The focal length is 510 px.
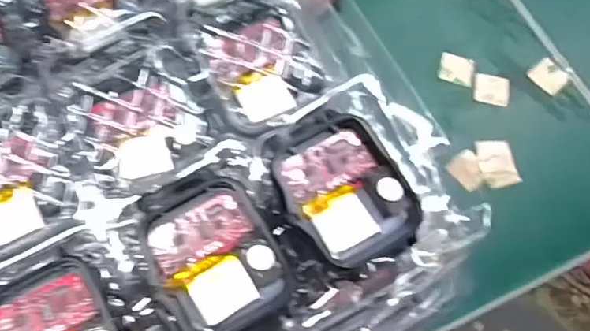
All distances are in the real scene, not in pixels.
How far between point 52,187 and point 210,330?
0.068 meters

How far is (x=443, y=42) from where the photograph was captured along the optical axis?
0.278 metres

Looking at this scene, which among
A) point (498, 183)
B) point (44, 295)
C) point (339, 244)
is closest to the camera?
point (44, 295)

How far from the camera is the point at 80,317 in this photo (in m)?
0.141

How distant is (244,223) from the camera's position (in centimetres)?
15.6

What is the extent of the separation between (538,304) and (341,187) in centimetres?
100.3

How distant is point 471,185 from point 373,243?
11.3 cm

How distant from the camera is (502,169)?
265mm

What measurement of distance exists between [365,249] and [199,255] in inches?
1.99

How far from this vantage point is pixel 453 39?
280 millimetres

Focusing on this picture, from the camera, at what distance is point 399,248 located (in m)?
0.167

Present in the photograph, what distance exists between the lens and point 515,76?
0.280 metres

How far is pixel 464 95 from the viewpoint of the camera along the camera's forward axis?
273 millimetres

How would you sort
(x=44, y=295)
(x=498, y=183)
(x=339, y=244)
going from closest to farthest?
(x=44, y=295), (x=339, y=244), (x=498, y=183)

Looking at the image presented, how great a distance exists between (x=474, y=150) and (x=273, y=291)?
14.8 centimetres

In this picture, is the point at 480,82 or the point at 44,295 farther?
the point at 480,82

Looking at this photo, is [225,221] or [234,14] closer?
[225,221]

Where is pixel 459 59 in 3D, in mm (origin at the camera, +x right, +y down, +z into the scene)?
(77, -53, 276)

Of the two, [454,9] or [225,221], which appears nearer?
[225,221]

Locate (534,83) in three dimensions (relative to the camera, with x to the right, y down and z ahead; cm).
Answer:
(11.2, -4.0, 28.1)

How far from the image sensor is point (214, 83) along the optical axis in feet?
0.570

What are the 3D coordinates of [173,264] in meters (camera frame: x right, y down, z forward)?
(-0.038, 0.030, 0.151)

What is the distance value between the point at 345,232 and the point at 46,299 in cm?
9.4
